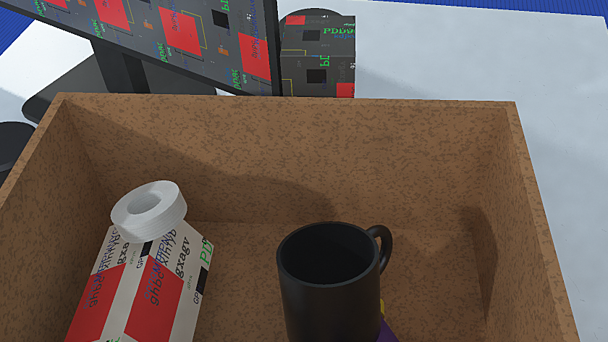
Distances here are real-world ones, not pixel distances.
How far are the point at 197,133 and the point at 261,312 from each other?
17.8 centimetres

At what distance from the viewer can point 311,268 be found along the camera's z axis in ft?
1.583

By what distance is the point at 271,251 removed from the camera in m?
0.592

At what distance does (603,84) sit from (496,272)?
41.0cm

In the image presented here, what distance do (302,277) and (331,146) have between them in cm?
12.2

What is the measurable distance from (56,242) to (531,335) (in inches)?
15.42

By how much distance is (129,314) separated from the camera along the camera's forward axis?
43.8 centimetres

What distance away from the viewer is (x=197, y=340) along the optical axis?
1.725ft

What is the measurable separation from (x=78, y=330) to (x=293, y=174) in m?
0.231

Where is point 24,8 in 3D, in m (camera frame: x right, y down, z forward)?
(-0.357, -0.208, 0.737)

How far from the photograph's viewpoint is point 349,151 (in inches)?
20.81

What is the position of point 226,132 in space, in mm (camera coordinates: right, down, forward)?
(-71, -35, 524)

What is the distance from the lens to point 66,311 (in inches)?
20.77

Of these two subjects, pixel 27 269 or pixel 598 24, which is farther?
pixel 598 24

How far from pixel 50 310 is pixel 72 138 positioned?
153 mm

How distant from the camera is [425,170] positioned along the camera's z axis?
0.539 m

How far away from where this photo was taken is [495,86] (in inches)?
30.21

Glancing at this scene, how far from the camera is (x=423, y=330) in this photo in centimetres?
52.4

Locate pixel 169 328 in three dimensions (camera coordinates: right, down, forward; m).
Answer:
(-0.109, 0.128, 0.469)
